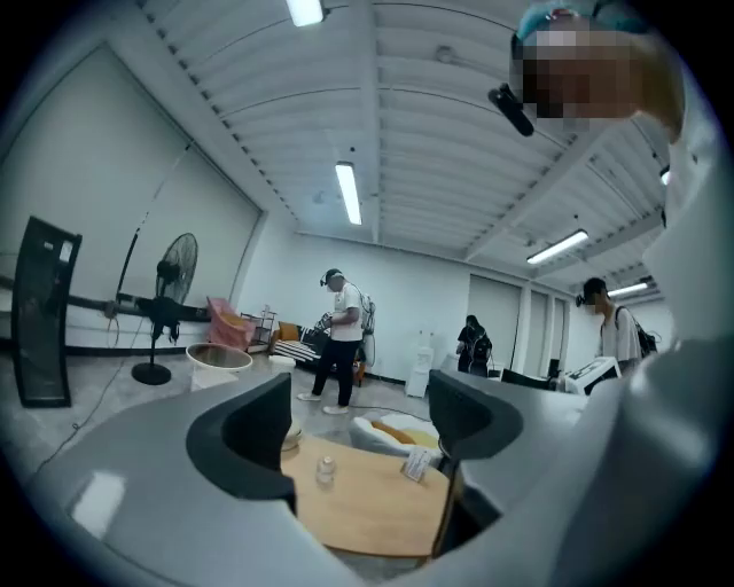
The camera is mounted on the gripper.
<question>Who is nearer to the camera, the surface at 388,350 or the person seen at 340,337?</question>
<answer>person seen at 340,337</answer>
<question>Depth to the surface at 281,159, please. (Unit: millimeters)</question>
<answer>1982</answer>
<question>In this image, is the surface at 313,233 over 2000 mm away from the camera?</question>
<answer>Yep.</answer>
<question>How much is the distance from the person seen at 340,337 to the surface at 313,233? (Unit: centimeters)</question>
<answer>285.9</answer>
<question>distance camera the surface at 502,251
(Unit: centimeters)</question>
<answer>299.6</answer>
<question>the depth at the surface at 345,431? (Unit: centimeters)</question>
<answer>138.2</answer>
